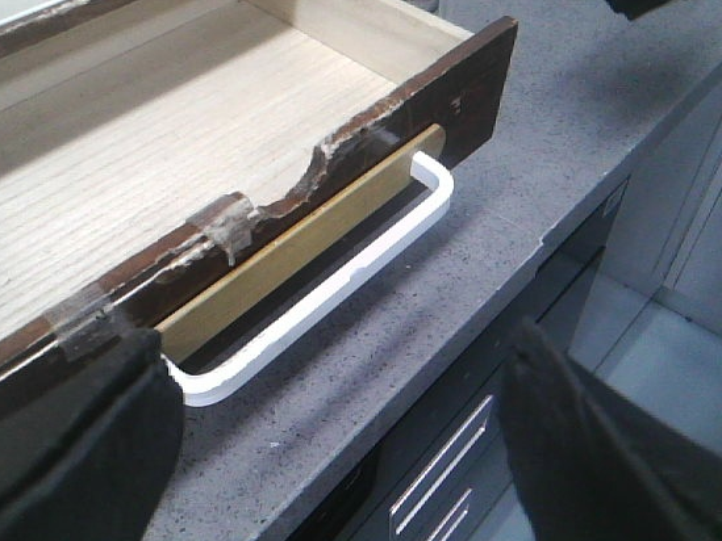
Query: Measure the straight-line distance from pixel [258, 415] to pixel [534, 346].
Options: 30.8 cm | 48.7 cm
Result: 30.8 cm
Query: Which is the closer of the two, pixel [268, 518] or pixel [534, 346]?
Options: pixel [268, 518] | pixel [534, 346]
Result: pixel [534, 346]
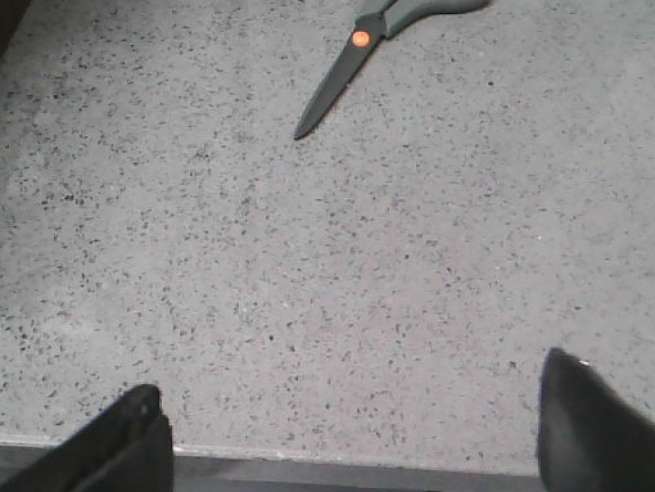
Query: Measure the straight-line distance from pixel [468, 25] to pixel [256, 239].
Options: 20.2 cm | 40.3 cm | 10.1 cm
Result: 20.2 cm
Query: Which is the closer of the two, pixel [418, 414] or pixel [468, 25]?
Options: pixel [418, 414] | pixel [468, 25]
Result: pixel [418, 414]
